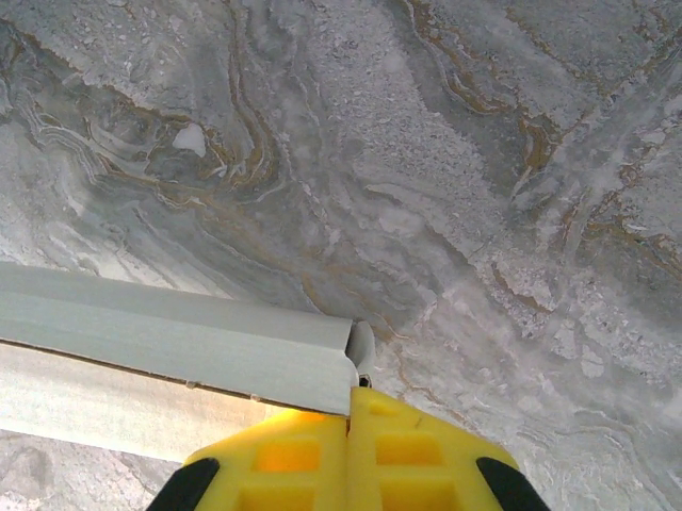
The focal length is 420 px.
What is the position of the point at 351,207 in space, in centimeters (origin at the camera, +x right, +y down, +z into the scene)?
(0.5, -2.8, 23.6)

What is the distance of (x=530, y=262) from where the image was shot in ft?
0.73

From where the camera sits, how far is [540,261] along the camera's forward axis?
0.732 ft

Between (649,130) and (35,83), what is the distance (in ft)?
1.20

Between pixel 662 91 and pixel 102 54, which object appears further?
pixel 102 54

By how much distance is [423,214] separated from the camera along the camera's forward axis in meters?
0.23

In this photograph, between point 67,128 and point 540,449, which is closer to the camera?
point 540,449

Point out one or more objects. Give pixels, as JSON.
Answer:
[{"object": "paper box", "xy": [159, 340]}]

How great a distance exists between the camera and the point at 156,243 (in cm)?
24.6

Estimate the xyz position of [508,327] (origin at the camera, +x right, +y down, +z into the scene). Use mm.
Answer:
(89, 38, 222)

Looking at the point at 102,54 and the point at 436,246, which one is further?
the point at 102,54

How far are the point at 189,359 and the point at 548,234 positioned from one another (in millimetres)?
196

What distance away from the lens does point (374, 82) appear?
240mm

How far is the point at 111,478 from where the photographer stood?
0.24m

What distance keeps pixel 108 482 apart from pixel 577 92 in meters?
0.34

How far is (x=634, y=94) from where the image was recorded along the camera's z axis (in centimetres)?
22.4

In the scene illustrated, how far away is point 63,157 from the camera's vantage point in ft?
0.84

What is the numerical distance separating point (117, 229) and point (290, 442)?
0.22 metres
